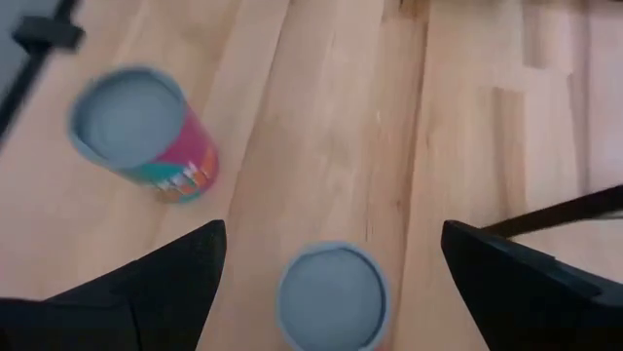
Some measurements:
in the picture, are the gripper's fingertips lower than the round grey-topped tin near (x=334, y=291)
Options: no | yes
no
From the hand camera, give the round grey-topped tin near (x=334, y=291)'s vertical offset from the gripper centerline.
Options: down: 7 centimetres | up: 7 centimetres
down: 7 centimetres
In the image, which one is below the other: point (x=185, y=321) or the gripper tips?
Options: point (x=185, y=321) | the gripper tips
point (x=185, y=321)
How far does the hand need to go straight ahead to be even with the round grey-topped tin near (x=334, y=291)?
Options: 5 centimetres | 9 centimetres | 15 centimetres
5 centimetres
